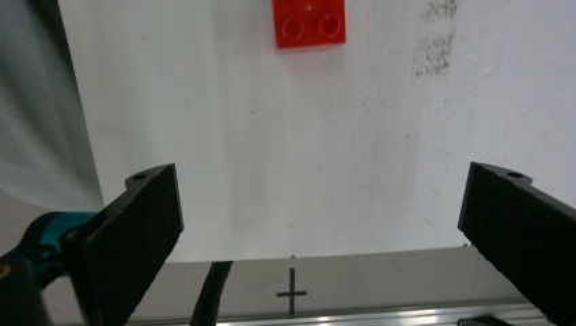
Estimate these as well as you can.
What's the distance to the red brick from the camera position? Use centimeters.
Answer: 15.5cm
What's the distance from my viewpoint to point 391,296? Use centimeters.
Answer: 94.7cm
